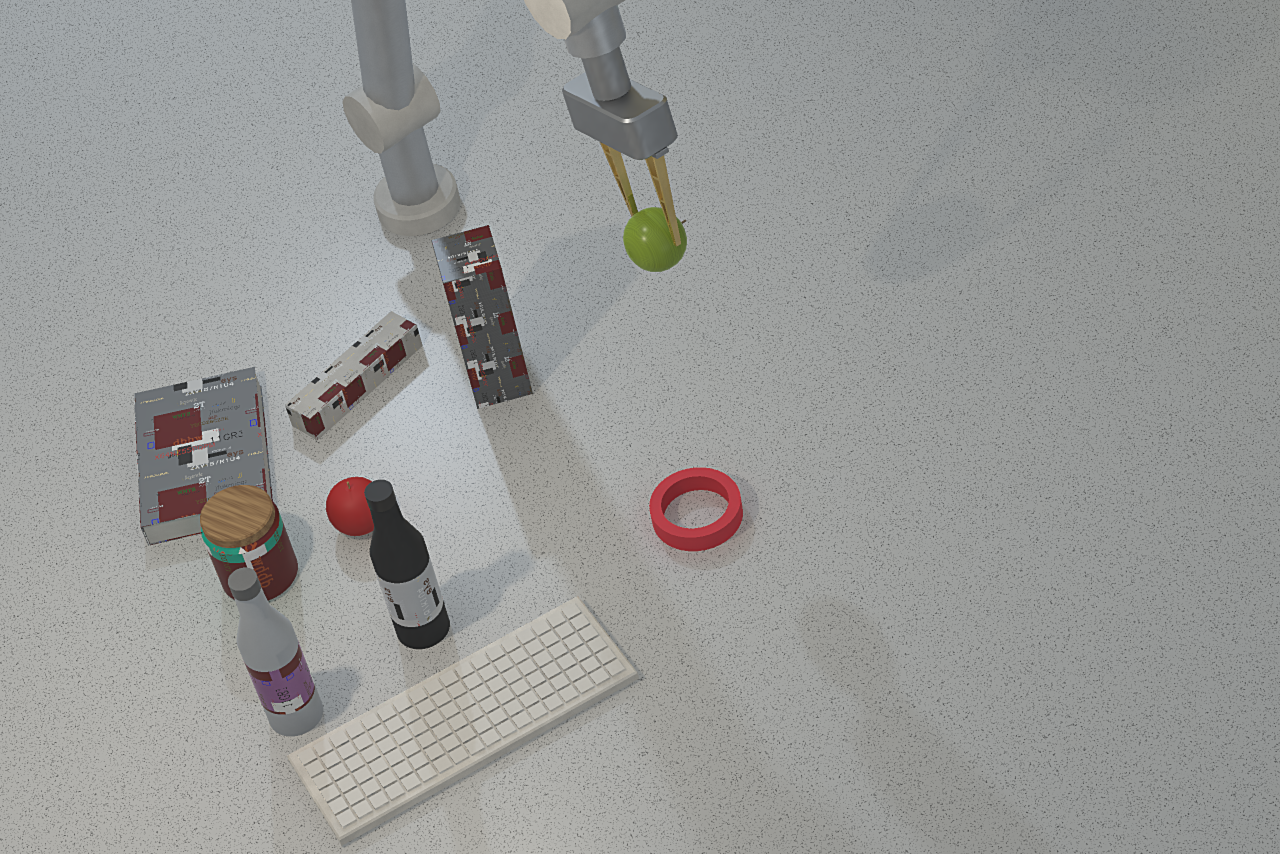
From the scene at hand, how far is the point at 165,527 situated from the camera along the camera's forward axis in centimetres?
299.5

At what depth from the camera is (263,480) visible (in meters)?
3.01

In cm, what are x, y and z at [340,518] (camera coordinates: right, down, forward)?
(-33.6, 10.3, 293.5)

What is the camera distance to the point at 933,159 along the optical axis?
128.42 inches

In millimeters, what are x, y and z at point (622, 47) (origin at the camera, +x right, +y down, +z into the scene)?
(-23, -506, 3494)

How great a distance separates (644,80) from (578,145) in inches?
5.65

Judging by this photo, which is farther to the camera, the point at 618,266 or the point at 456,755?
the point at 618,266

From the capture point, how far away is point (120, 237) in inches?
132.98

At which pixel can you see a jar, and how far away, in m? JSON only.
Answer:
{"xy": [248, 538], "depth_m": 2.848}

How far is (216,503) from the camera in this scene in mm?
2884

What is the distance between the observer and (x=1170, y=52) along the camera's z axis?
10.939ft

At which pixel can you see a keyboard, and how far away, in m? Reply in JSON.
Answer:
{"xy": [460, 719], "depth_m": 2.757}

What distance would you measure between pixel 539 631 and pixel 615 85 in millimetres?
592

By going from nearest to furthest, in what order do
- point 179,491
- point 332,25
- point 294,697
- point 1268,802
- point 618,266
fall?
point 1268,802 → point 294,697 → point 179,491 → point 618,266 → point 332,25

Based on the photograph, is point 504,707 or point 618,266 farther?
point 618,266

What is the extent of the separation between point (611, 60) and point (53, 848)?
3.298 ft

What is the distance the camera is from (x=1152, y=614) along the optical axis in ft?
9.00

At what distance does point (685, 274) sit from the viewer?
318.6cm

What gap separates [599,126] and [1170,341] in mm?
740
